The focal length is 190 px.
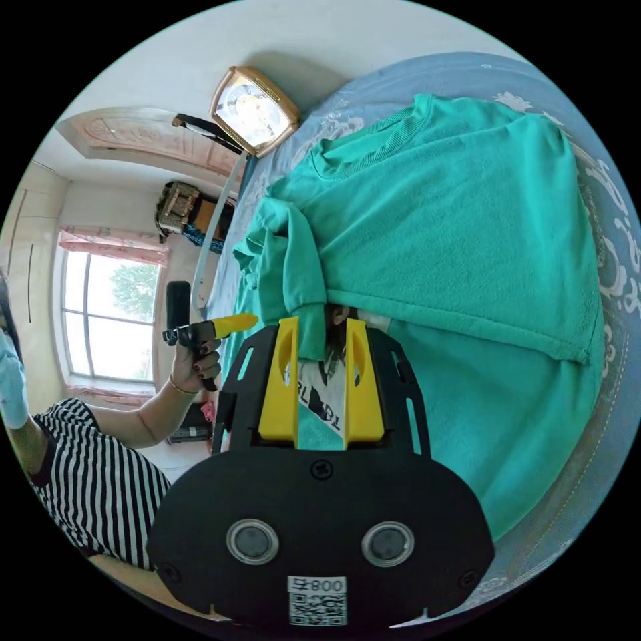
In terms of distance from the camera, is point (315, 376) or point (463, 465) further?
point (315, 376)

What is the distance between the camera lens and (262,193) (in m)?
0.565

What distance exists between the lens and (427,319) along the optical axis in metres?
0.148

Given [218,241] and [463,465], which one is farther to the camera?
[218,241]

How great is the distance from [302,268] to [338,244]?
0.056 m

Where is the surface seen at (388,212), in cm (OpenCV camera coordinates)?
(7.5, -12.9, 18.5)

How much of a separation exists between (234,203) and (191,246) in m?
1.193

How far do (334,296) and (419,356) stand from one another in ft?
0.400

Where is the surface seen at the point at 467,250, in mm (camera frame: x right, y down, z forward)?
(125, -65, 126)

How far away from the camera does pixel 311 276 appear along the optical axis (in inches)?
9.16

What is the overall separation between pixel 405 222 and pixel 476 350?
5.66 inches

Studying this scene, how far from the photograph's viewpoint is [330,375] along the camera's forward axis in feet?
0.753

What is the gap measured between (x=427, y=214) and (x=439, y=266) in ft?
0.196

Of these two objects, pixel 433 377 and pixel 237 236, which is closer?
pixel 433 377

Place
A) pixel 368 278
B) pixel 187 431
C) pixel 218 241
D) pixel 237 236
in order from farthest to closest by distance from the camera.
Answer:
pixel 187 431, pixel 218 241, pixel 237 236, pixel 368 278

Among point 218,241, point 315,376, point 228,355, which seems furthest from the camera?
point 218,241

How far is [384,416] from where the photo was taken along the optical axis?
0.212 ft

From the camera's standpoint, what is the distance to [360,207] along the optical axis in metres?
0.220

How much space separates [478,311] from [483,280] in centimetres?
2.6

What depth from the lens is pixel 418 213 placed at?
0.160 meters

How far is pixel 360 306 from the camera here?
0.200m

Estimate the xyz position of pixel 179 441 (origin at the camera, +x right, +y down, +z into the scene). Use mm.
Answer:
(-3160, 2541, 2884)

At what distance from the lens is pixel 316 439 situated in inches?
9.08
